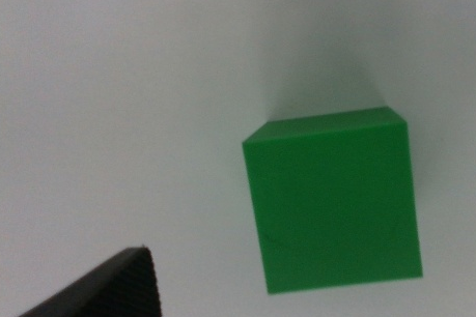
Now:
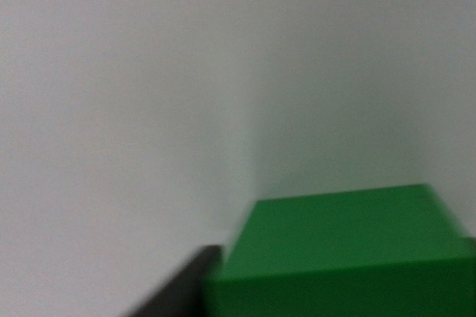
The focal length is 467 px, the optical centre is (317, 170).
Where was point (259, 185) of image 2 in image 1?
[274, 119]
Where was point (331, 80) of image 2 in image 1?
[326, 38]
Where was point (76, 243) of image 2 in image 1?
[138, 165]
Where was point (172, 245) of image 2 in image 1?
[210, 165]
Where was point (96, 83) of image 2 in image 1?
[154, 44]
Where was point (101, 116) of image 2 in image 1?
[157, 68]
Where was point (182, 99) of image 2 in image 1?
[216, 55]
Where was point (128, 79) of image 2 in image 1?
[177, 40]
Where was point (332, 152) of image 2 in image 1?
[327, 93]
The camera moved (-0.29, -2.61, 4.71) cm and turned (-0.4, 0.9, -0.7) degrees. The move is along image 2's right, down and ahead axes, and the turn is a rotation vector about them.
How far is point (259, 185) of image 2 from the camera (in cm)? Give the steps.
Match in image 1: (274, 119)
Lens distortion: small
Without the rotation = (274, 119) rotated by (0.4, -0.9, 0.7) degrees = (267, 115)
Parallax in y = 115 − 185 = -70 px
Pixels from centre = 115 − 170 = -55 px
Depth = (focal length × move down − pixels from centre × move ahead) ÷ parallax = (467 × (-2.61) − (-55) × 4.71) ÷ (-70) = (-1218.87 − (-259.05)) ÷ (-70) = -959.82 ÷ (-70) = 13.7 cm
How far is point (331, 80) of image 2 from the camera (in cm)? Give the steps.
Match in image 1: (326, 38)
Lens distortion: small
Without the rotation = (326, 38) rotated by (0.4, -0.9, 0.7) degrees = (320, 35)
Parallax in y = 35 − 80 = -45 px
Pixels from centre = 35 − 170 = -135 px
Depth = (focal length × move down − pixels from centre × move ahead) ÷ parallax = (467 × (-2.61) − (-135) × 4.71) ÷ (-45) = (-1218.87 − (-635.85)) ÷ (-45) = -583.02 ÷ (-45) = 13.0 cm
